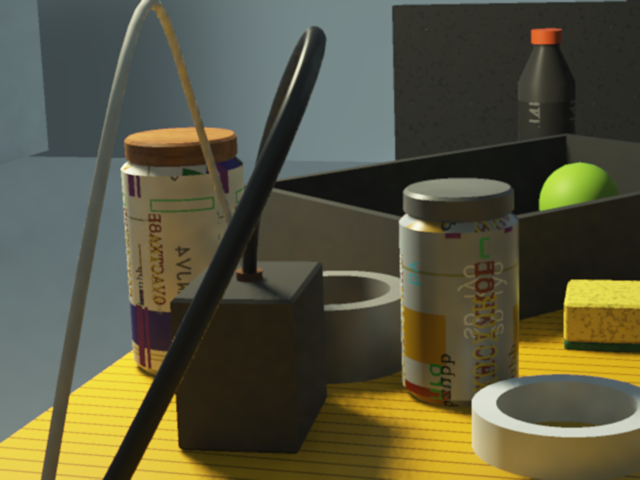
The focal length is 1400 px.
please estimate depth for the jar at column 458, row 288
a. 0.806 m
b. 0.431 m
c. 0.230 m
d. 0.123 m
a
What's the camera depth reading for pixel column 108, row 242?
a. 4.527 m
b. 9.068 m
a
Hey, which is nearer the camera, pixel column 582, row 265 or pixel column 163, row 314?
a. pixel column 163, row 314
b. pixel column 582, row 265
a
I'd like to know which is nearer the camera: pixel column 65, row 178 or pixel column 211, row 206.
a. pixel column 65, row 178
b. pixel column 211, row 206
b
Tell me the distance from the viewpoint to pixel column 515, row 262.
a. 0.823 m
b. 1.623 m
a
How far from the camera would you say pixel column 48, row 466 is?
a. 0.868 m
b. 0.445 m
b
